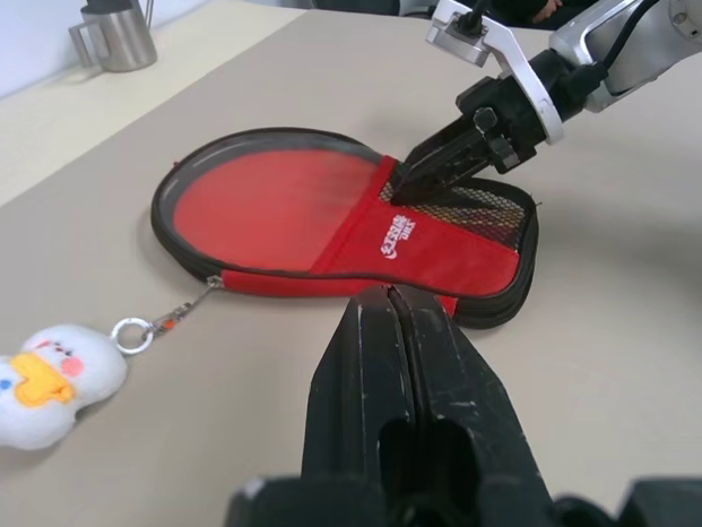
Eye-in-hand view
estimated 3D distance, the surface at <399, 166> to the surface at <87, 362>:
25.3 cm
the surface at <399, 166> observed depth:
35.4 cm
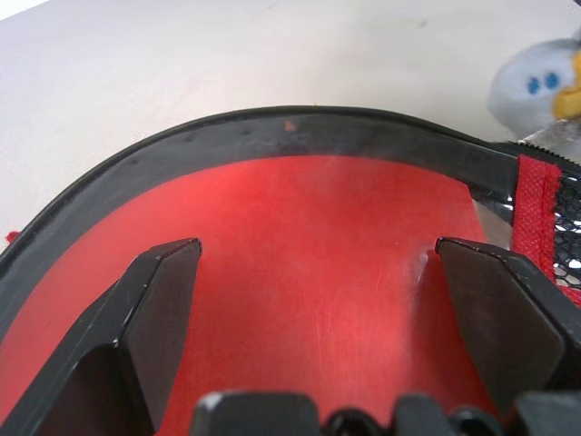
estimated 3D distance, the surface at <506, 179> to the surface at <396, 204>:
3.9 cm
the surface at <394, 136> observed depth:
13.2 cm
